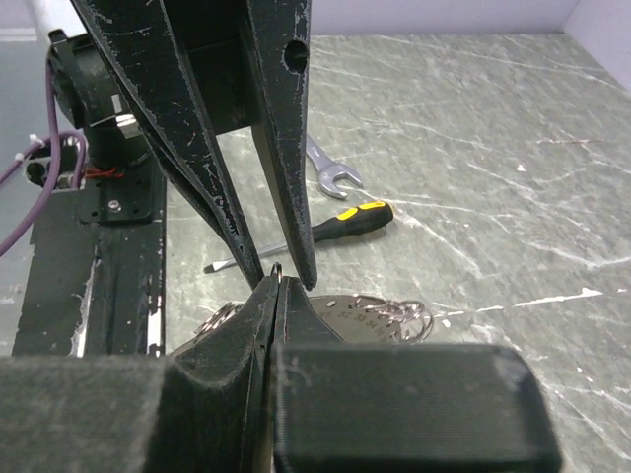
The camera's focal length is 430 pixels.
How far away from the viewer does the black-and-yellow screwdriver near [344, 221] sit? Reply in plain English. Answer: That's 43.4 centimeters.
Is the surface at [212, 168] nearer the camera than the surface at [401, 287], or is it the reverse? Reply in plain English. Answer: The surface at [212, 168] sits closer.
the surface at [334, 306] further than 90 centimeters from cam Answer: no
Tell me the distance from the camera to the surface at [40, 312]. Reply in plain English. Answer: About 35.8 centimeters from the camera.
